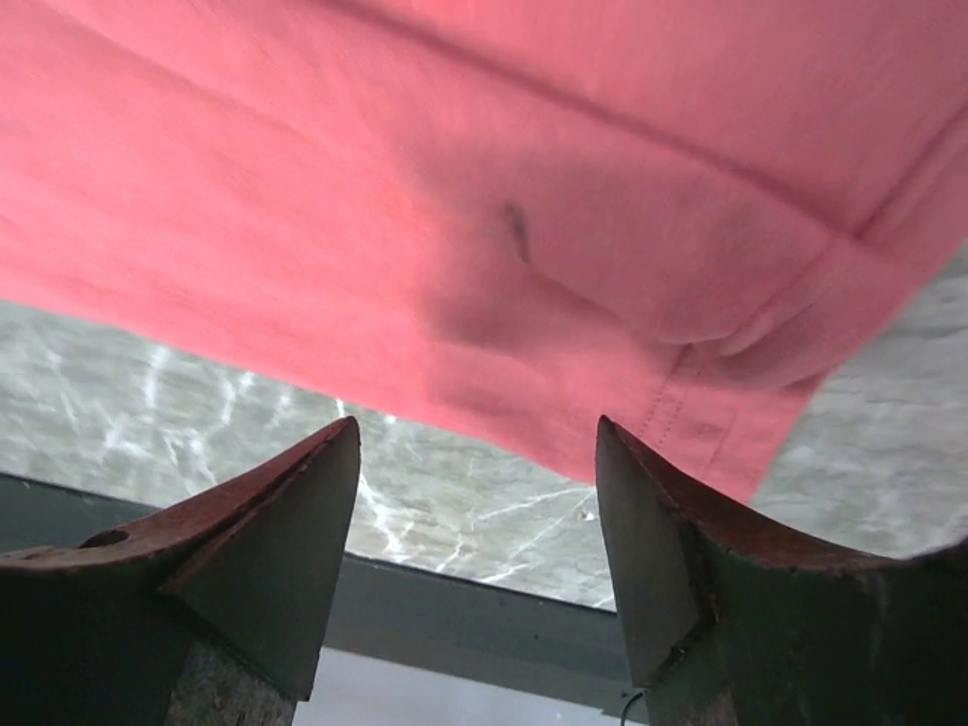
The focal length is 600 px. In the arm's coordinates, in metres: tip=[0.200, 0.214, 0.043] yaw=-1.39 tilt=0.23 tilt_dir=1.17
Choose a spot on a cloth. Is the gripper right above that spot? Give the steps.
Cloth: at (505, 223)
Going straight down, the gripper lands at: (500, 345)
Offset right in the picture ~ 0.002 m
Offset up in the picture ~ 0.042 m
Picture right, in the arm's axes = (cos(yaw), sin(yaw)) = (cos(-1.39), sin(-1.39)) = (0.180, -0.984)
Picture up, in the arm's axes = (-sin(yaw), cos(yaw)) = (0.984, 0.180)
Move = offset right * picture right + offset up * picture up = 0.002 * (0.180, -0.984) + 0.042 * (0.984, 0.180) = (0.042, 0.006) m
Target = tip + move = (0.200, 0.214) + (0.042, 0.006) = (0.242, 0.220) m
Length of the move = sqrt(0.042**2 + 0.006**2) = 0.042 m
Lined up (within 0.02 m)? 0.042 >= 0.02, so no
